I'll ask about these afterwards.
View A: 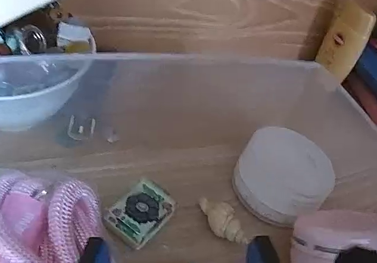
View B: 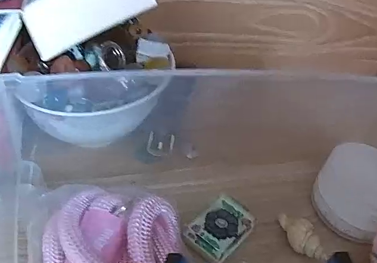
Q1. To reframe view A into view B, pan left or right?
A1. left

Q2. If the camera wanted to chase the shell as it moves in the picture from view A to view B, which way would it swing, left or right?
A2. right

